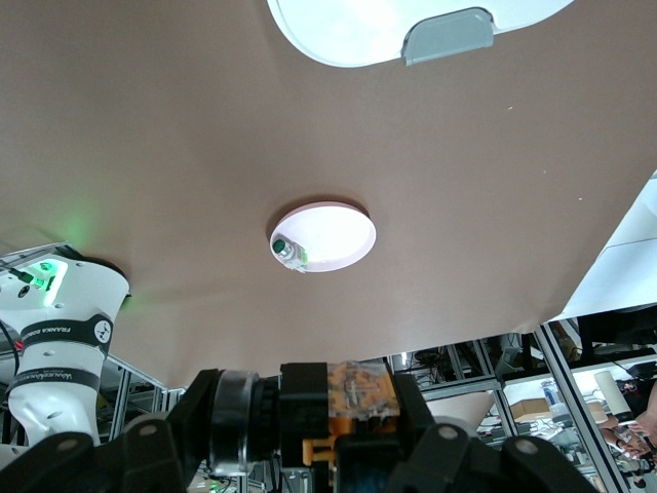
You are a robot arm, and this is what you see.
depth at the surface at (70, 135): 47.9 cm
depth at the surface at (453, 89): 49.6 cm
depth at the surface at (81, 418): 57.4 cm
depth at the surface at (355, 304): 92.3 cm
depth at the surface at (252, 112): 48.5 cm
